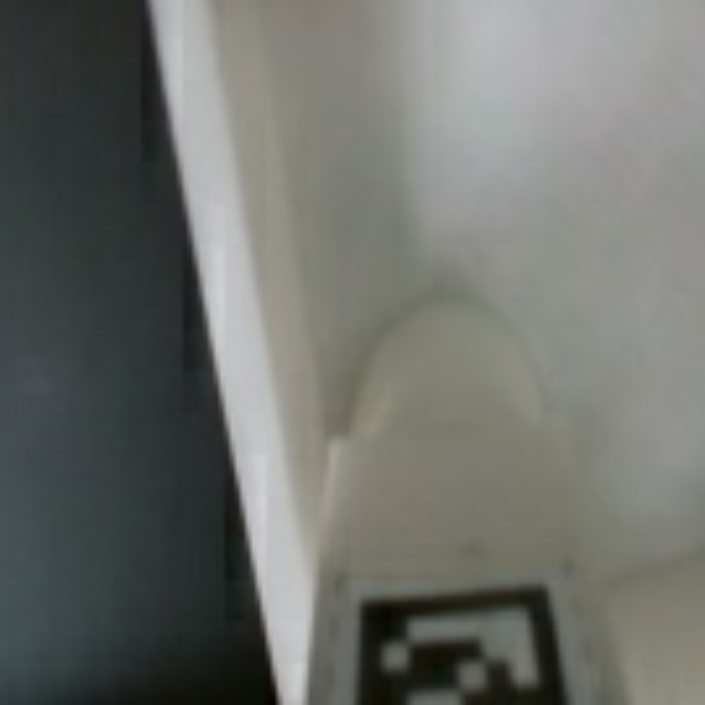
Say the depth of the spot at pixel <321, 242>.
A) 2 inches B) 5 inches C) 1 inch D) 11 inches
B
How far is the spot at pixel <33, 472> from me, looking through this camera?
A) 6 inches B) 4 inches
A
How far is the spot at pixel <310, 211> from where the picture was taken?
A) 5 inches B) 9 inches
A
